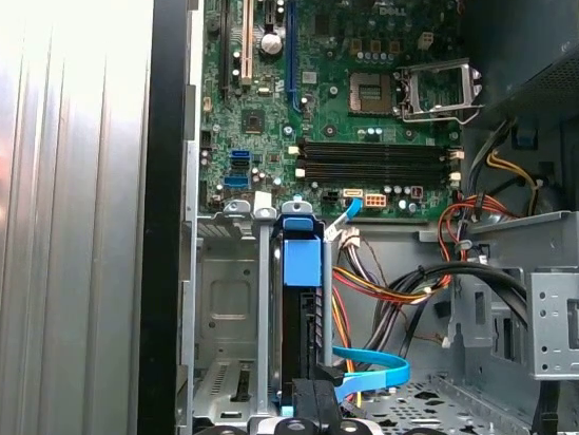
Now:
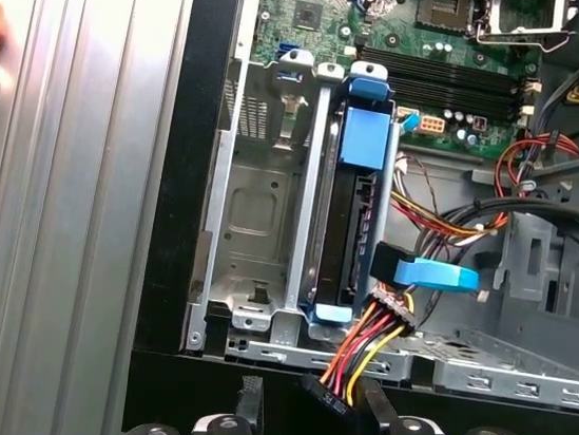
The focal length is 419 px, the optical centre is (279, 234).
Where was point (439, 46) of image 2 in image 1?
[371, 131]
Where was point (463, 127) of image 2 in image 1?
[403, 197]
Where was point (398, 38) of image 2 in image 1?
[334, 128]
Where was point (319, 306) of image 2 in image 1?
[284, 408]
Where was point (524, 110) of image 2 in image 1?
[452, 176]
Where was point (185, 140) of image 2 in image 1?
[155, 298]
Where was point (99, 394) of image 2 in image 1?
out of view
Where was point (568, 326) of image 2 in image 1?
[514, 370]
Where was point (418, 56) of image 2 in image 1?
[354, 142]
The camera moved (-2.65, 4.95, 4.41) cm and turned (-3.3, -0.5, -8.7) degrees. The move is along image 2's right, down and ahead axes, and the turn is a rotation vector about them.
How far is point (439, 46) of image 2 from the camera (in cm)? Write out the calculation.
Match in image 1: (371, 131)
Lens distortion: small
Corrected for the turn = (371, 131) rotated by (3.3, 0.5, 8.7) degrees = (393, 121)
Shift in y = 121 - 46 = 75 px
Pixels from centre = 121 - 234 = -113 px
Depth = (focal length × move down - pixels from centre × move ahead) / shift = (419 × 4.95 - (-113) × 4.41) / 75 = (2074.05 - (-498.33)) / 75 = 2572.38 / 75 = 34.3 cm
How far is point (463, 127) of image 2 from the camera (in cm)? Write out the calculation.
Match in image 1: (403, 197)
Lens distortion: small
Corrected for the turn = (403, 197) rotated by (3.3, 0.5, 8.7) degrees = (414, 192)
Shift in y = 192 - 127 = 65 px
Pixels from centre = 192 - 234 = -42 px
Depth = (focal length × move down - pixels from centre × move ahead) / shift = (419 × 4.95 - (-42) × 4.41) / 65 = (2074.05 - (-185.22)) / 65 = 2259.27 / 65 = 34.8 cm
